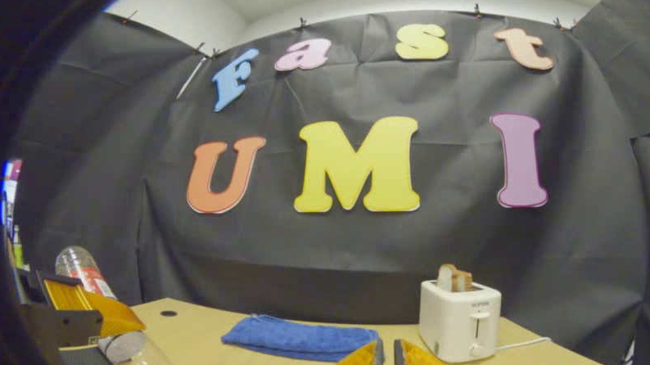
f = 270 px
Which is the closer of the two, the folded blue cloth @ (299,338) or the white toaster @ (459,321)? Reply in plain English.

Out of the folded blue cloth @ (299,338) and the white toaster @ (459,321), closest to the camera is the white toaster.

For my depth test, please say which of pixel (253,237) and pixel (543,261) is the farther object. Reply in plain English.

Comparing pixel (543,261) and pixel (253,237), the more distant object is pixel (253,237).

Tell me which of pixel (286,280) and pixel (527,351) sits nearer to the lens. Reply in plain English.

Measured from the camera, the closer of pixel (286,280) and pixel (527,351) is pixel (527,351).

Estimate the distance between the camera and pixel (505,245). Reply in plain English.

The camera's distance to pixel (505,245) comes out to 20.2 inches.

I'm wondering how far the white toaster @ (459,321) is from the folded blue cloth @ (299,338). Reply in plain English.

In the real scene, the folded blue cloth @ (299,338) and the white toaster @ (459,321) are separated by 13.4 inches, point to point.

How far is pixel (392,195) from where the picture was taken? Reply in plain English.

Along the camera's viewing axis, pixel (392,195) is 25.7 inches out.

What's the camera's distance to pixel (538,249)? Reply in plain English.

Looking through the camera, pixel (538,249) is about 18.4 inches away.

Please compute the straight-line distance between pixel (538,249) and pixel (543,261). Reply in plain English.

In the real scene, pixel (538,249) and pixel (543,261) are separated by 1.6 inches, point to point.

